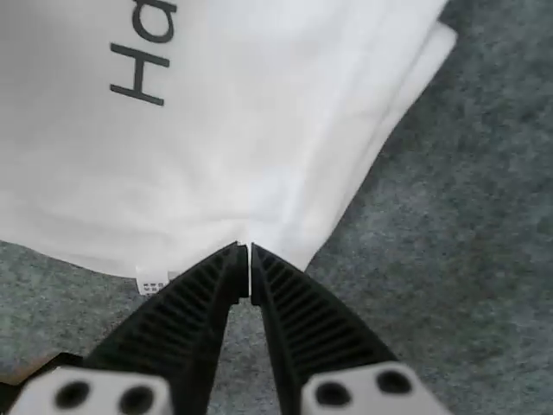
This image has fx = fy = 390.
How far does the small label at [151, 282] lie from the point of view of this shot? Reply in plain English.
It's about 195 mm away.
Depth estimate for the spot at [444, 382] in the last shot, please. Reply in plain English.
Its depth is about 225 mm.
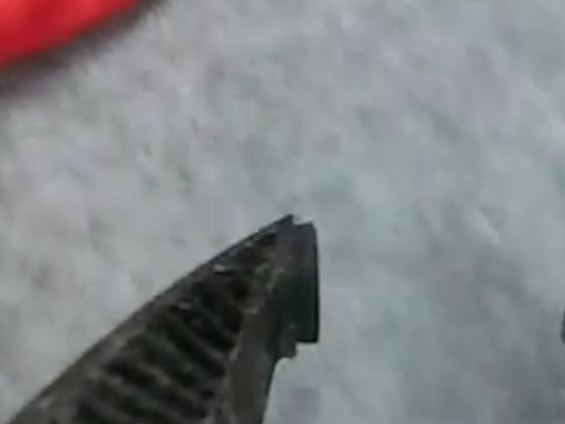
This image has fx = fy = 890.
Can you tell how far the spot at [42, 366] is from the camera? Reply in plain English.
Looks like 165 mm.
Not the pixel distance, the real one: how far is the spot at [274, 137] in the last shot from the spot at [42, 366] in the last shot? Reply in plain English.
About 57 mm apart.
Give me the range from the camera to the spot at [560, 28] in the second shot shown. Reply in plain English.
That's 153 mm.
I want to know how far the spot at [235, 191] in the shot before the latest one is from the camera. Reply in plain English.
The spot at [235, 191] in the shot before the latest one sits about 164 mm away.
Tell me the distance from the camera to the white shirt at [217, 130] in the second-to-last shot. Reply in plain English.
The camera is 152 mm from the white shirt at [217, 130] in the second-to-last shot.
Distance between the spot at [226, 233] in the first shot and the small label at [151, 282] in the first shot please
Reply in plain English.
approx 52 mm
